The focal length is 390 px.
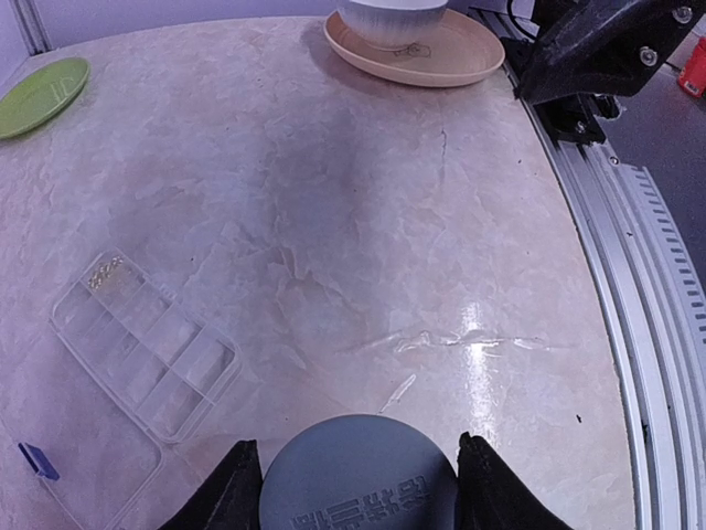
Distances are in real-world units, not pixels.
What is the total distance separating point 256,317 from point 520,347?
0.159 metres

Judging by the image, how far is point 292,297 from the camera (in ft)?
0.753

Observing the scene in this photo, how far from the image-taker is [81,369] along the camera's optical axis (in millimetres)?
194

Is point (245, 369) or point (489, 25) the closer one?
point (245, 369)

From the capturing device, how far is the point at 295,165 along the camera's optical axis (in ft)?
0.939

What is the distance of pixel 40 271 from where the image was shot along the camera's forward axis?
22.6 cm

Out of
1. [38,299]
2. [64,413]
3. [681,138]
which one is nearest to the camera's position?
[64,413]

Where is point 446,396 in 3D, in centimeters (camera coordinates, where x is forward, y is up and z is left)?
(20.3, -7.2, -5.1)

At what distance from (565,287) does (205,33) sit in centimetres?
48.1

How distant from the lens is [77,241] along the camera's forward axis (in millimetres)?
241

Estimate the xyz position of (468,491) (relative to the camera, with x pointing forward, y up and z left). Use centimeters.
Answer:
(8.0, -5.4, -2.7)

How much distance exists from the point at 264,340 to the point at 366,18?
308 millimetres

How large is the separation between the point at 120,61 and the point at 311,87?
0.867 ft

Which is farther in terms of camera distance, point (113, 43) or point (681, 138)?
point (113, 43)

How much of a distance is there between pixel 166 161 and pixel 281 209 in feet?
0.375

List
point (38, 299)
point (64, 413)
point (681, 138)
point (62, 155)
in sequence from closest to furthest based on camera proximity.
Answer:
point (64, 413) < point (38, 299) < point (62, 155) < point (681, 138)

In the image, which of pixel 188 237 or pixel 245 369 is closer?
pixel 245 369

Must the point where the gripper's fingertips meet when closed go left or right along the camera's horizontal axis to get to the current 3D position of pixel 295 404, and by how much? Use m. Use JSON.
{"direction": "left", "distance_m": 0.033}

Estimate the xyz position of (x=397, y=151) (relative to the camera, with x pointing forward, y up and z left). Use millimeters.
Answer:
(299, 90, -34)

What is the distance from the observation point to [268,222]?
257 mm

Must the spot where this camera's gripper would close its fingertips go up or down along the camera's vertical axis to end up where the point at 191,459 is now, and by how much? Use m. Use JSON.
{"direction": "down", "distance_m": 0.052}

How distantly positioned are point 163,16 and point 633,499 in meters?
0.783

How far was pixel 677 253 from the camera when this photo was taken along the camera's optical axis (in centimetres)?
26.4

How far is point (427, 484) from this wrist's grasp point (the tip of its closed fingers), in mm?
20

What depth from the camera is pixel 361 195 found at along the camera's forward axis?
0.273 meters

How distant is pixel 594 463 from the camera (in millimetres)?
181

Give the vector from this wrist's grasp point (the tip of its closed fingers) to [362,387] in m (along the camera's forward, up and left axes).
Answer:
(0.110, -0.015, -0.003)
